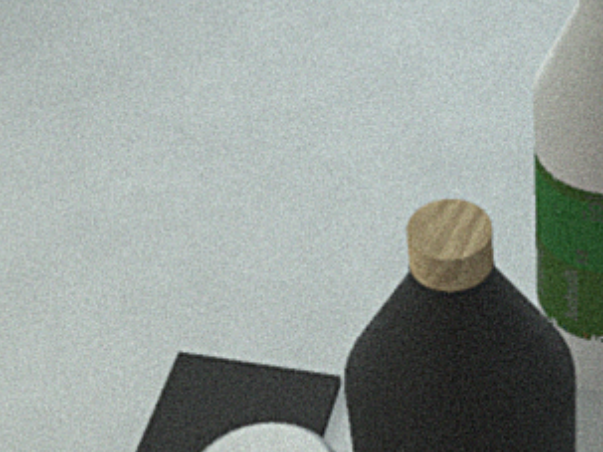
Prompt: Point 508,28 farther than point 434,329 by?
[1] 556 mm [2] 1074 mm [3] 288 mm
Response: 1

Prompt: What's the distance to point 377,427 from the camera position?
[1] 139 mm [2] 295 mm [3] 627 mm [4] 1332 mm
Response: 3

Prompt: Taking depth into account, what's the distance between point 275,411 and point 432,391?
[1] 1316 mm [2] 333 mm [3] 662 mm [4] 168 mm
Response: 2

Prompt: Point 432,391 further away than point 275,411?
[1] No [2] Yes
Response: 1

